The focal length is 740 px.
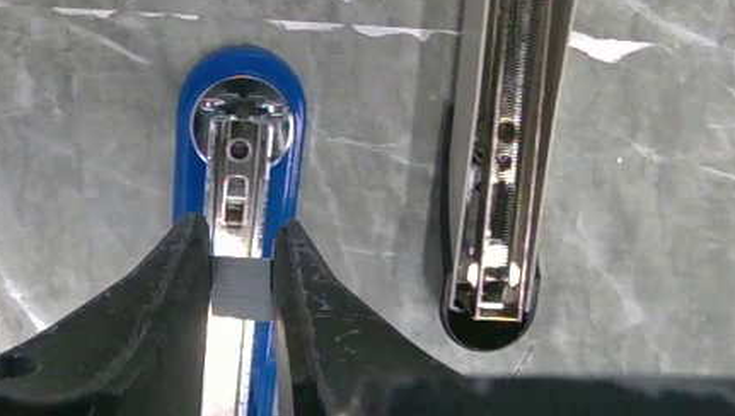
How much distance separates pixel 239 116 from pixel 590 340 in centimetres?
13.7

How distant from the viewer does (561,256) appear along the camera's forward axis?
241 millimetres

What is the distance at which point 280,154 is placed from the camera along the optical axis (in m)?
0.20

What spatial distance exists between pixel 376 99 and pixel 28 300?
122mm

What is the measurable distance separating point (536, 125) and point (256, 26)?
0.267ft

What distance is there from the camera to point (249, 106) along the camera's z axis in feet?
0.65

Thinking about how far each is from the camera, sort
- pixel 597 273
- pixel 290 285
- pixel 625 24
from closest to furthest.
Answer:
pixel 290 285 → pixel 625 24 → pixel 597 273

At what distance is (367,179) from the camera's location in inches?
8.79

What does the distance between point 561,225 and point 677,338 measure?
5.7 cm

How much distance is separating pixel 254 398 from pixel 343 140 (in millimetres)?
80

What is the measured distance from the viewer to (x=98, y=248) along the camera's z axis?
0.21 meters

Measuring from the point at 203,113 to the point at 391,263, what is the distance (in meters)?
0.07

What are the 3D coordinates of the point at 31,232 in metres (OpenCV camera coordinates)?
(-0.100, 0.008, 0.210)

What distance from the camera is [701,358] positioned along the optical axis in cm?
25.9

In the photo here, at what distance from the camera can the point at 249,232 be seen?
19.2 cm

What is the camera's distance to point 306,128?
21.6 centimetres

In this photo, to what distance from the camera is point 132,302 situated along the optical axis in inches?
3.78

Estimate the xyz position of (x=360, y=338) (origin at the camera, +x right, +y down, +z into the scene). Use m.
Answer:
(-0.001, 0.015, 0.089)

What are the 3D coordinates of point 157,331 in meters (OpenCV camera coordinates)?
(-0.025, 0.015, 0.087)

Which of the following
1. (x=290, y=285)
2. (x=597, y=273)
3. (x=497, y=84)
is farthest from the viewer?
(x=597, y=273)

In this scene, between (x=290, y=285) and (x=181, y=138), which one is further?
(x=181, y=138)

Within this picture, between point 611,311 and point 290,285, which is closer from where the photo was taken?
point 290,285
